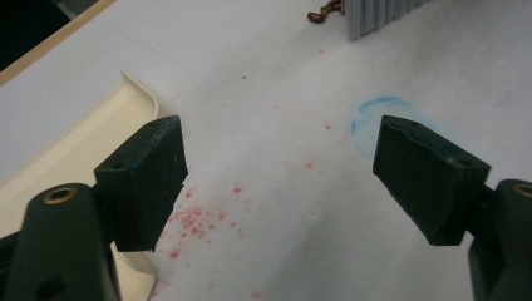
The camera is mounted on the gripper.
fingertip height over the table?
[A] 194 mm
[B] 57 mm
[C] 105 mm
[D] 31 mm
B
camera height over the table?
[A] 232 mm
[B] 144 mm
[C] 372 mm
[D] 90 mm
B
